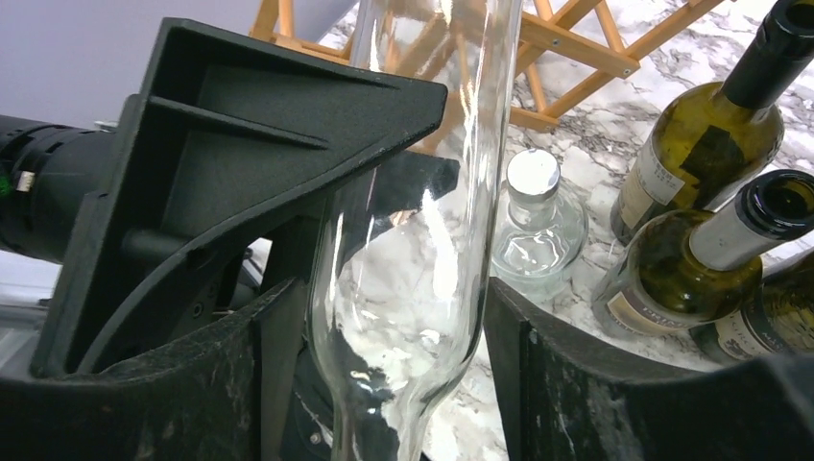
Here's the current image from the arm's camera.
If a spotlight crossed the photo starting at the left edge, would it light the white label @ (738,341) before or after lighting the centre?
after
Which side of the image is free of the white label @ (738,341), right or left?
left
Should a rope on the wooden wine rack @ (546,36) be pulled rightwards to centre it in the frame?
no
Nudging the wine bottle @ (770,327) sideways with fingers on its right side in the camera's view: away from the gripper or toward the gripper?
toward the gripper
